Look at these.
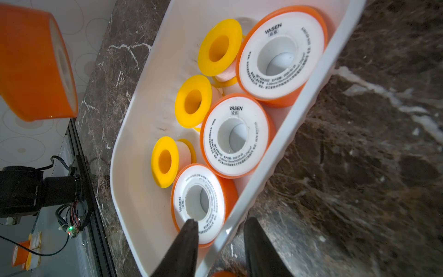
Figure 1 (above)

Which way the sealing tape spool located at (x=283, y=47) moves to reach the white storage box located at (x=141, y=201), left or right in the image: left.
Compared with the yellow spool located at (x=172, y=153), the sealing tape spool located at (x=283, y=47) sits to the right in the photo.
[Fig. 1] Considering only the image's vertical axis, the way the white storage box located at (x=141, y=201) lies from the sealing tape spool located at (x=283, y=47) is down.
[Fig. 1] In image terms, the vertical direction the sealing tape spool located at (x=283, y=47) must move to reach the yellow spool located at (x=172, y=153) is down.
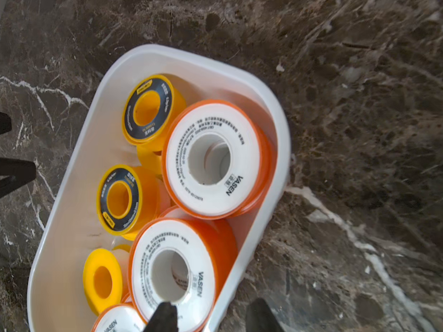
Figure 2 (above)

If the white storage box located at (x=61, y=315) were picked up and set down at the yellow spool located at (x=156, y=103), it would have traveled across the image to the right.
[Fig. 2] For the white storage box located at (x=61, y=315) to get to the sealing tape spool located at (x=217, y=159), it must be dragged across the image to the right.
